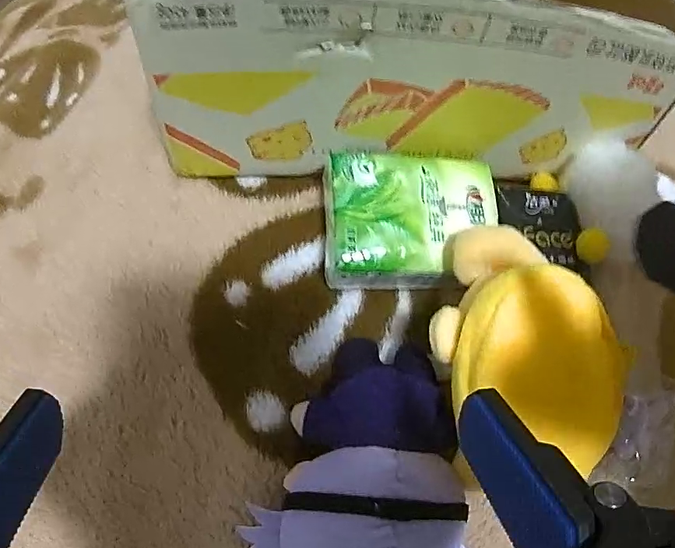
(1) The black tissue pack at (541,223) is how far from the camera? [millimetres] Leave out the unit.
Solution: 210
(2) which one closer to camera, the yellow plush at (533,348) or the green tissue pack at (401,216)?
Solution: yellow plush
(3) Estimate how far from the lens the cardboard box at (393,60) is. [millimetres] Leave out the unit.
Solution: 161
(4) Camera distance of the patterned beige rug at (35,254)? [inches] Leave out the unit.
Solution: 8.0
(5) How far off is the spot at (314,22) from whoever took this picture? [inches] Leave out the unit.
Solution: 5.6
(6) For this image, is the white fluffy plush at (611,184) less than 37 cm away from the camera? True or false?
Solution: True.
